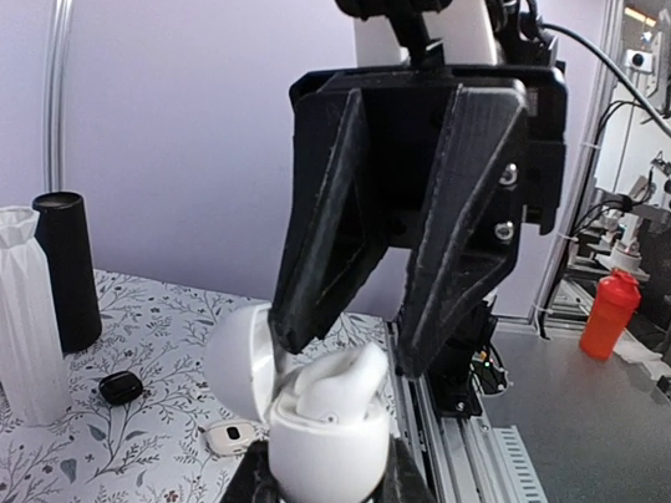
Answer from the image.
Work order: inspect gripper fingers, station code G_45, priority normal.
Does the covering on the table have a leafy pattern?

Yes, it does.

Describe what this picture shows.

Black gripper fingers are at a white container with an open flip lid, above a table with a leafy-patterned covering, with vase-like containers and small cases nearby and an orange-red bottle in the background.

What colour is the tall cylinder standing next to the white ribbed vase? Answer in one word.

Black

Please report the distance between the lens and the charging case at (323, 466). Measure in metres. Digits only.

0.068

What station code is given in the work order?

The station code is G_45.

Work out how far the lid at (235, 360) is from the camera's viewpoint. Measure in metres. Digits only.

0.076

